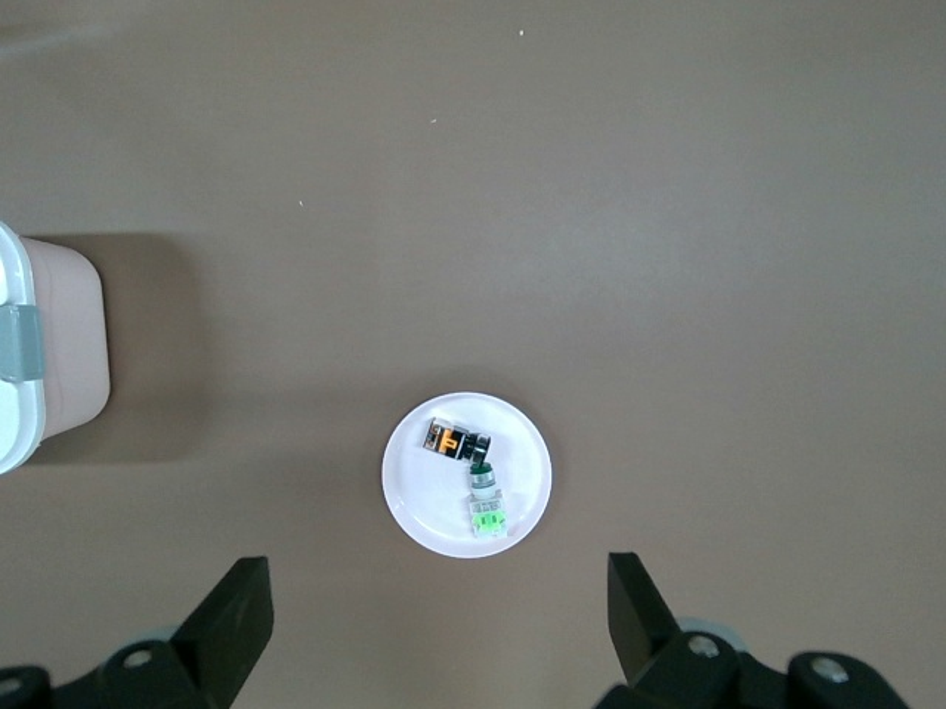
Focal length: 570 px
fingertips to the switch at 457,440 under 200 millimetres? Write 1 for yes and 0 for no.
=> 0
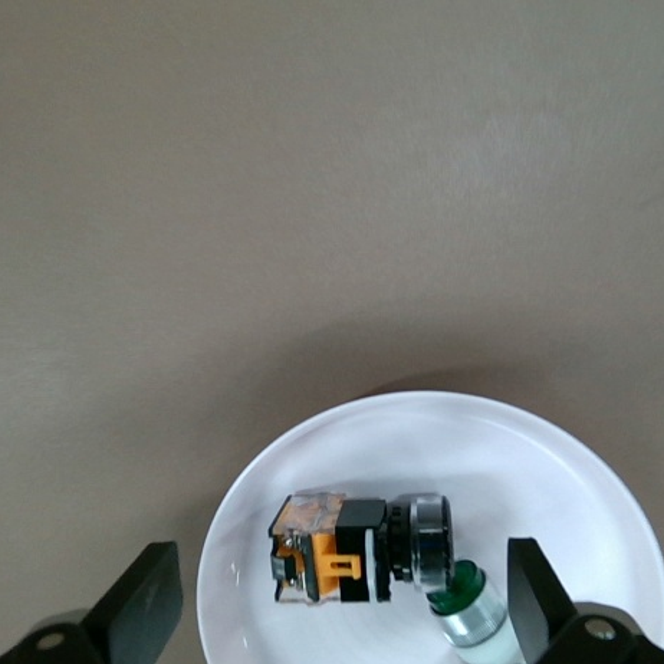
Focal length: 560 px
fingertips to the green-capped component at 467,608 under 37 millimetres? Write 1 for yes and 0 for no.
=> 0
